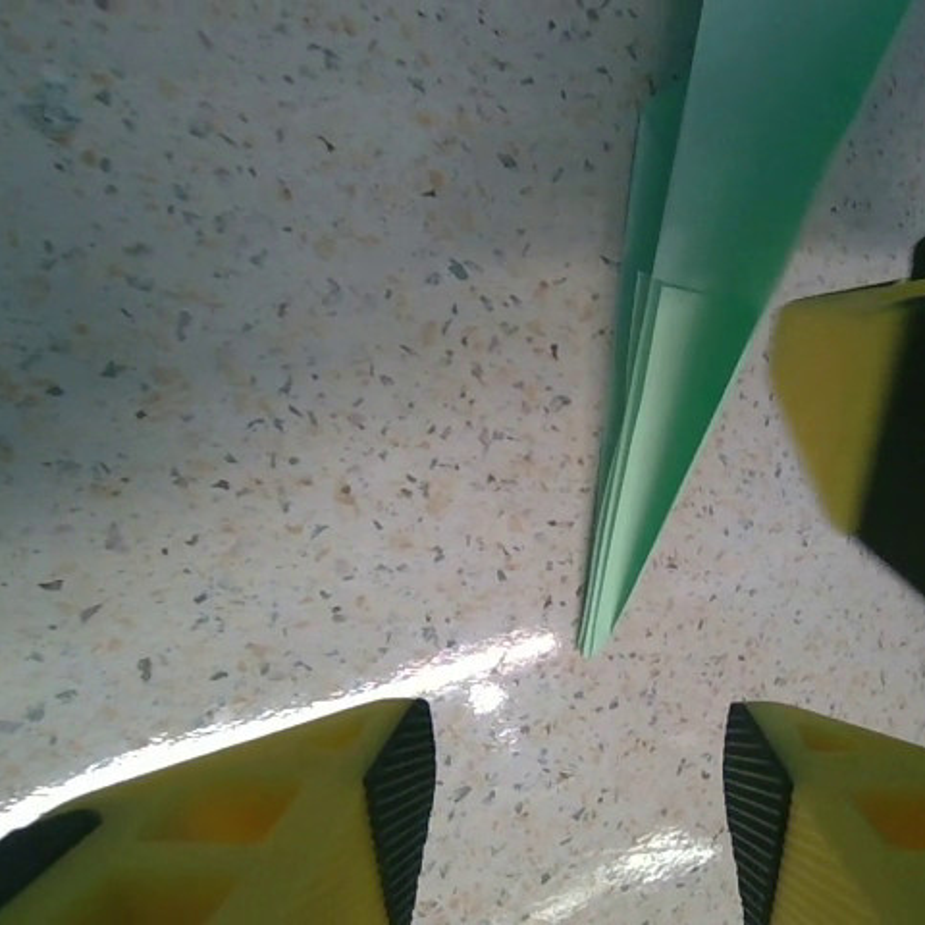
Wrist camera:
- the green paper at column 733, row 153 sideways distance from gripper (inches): 1.5 right
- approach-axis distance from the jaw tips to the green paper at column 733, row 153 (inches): 5.5
